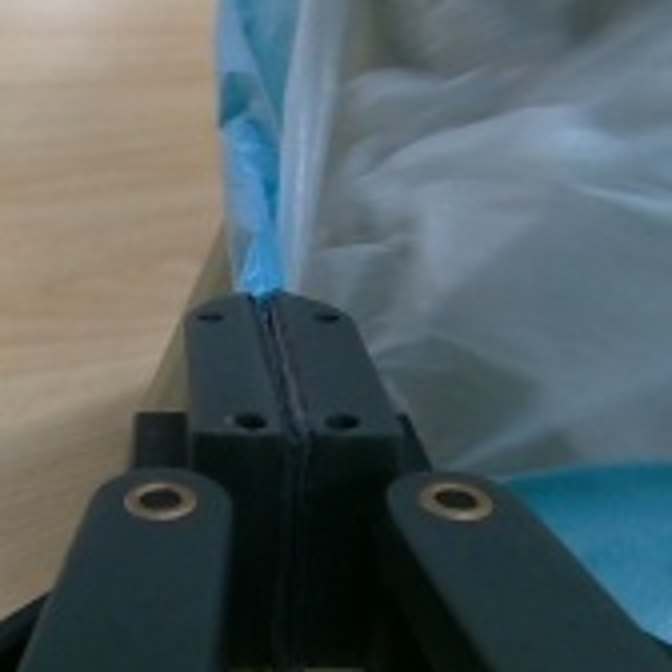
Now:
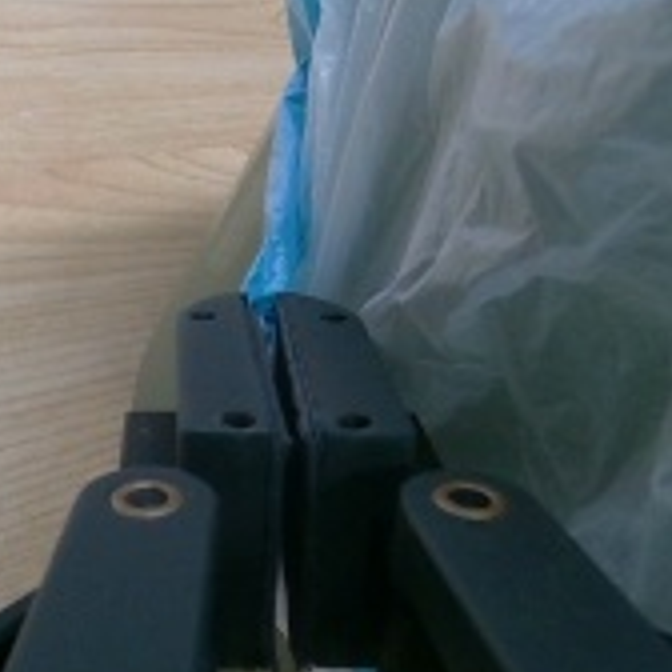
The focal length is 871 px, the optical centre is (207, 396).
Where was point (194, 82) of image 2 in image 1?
[154, 211]
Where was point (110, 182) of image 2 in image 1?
[90, 295]
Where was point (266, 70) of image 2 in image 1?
[213, 195]
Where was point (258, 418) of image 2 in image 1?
on the gripper
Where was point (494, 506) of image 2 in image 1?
on the gripper
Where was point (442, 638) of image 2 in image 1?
on the gripper
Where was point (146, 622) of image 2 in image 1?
on the gripper
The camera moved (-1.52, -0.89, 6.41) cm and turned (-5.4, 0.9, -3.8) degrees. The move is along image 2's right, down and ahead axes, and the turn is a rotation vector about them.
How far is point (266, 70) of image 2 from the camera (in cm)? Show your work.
Same point in image 1: (213, 195)
Lens distortion: small
Corrected for the turn = (213, 195) rotated by (5.4, -0.9, 3.8) degrees = (216, 107)
Shift in x = 216 - 266 = -50 px
Pixels from centre = 216 - 207 = 9 px
Depth = (focal length * move right - pixels from centre * move ahead) / shift = (871 * (-1.52) - 9 * 6.41) / (-50) = (-1323.92 - 57.69) / (-50) = -1381.61 / (-50) = 27.6 cm
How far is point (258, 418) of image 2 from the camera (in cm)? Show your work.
Same point in image 1: it moves with the camera, so can't triangulate
Estimated depth ~ 8.9 cm
